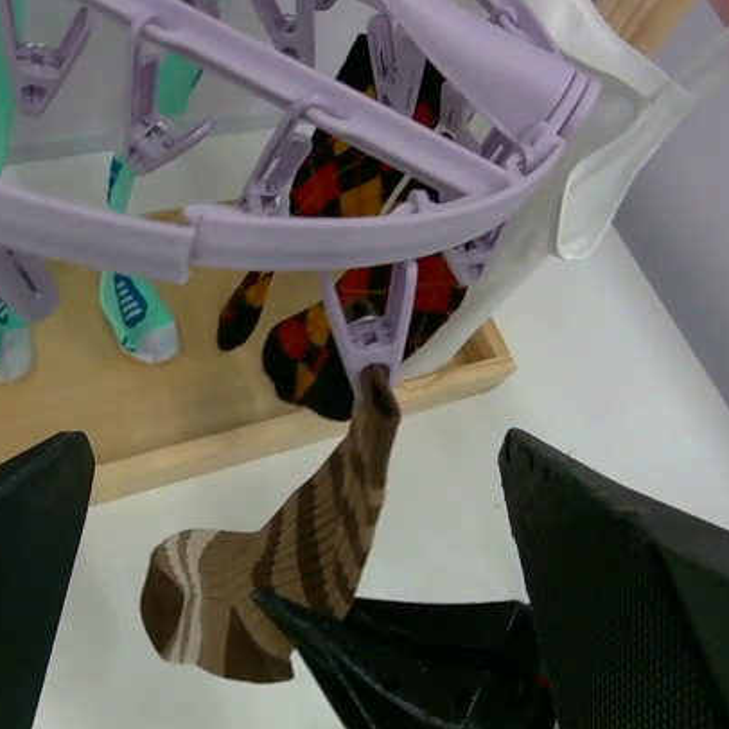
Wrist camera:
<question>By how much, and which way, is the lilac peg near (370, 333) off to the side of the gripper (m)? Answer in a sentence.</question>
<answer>Compared with the fingertips, the lilac peg near (370, 333) sits off to the side by 0.028 m to the right.</answer>
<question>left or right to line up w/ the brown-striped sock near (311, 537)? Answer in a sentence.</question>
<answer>Measured against the claw, the brown-striped sock near (311, 537) lies right.</answer>
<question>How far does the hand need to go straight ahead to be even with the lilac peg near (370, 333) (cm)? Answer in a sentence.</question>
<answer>Ignoring sideways offset, the lilac peg near (370, 333) is ahead of the fingertips along the tool axis by 8.0 cm.</answer>
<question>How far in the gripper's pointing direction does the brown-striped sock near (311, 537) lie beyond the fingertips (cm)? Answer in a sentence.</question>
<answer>Projected onto the approach axis, the distance from the fingertips to the brown-striped sock near (311, 537) comes to 5.3 cm.</answer>
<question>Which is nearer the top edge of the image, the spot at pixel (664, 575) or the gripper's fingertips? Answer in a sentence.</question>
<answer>The gripper's fingertips are nearer the top of the image than the spot at pixel (664, 575).</answer>
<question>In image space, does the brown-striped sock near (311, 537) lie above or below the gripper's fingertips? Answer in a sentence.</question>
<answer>The brown-striped sock near (311, 537) appears below the gripper's fingertips in the photo.</answer>
